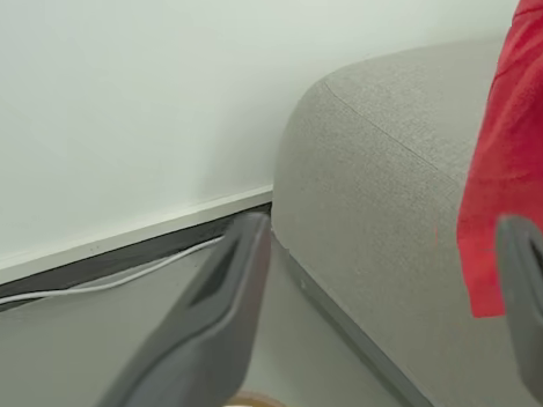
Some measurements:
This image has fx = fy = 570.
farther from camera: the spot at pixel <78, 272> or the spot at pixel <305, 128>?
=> spot at pixel <78, 272>
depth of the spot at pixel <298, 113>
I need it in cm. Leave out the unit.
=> 61.4
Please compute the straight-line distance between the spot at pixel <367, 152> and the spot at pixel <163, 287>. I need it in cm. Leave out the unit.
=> 34.0
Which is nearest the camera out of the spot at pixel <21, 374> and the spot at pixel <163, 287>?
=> spot at pixel <21, 374>
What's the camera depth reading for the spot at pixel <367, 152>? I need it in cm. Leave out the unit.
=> 52.3
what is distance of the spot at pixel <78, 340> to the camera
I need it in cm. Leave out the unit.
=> 66.4
